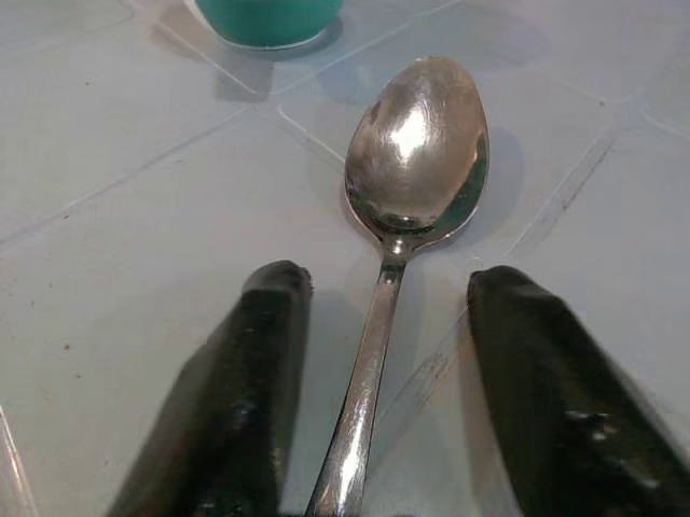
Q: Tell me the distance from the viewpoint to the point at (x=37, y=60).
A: That's 18.3 cm.
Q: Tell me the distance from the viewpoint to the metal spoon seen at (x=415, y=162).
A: That's 12.3 cm.
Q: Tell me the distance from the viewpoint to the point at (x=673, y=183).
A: That's 14.5 cm.
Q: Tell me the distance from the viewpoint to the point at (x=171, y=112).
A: That's 16.1 cm.
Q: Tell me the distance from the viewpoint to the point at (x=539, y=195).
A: That's 13.7 cm.
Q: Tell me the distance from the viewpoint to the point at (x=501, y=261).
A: That's 11.9 cm.
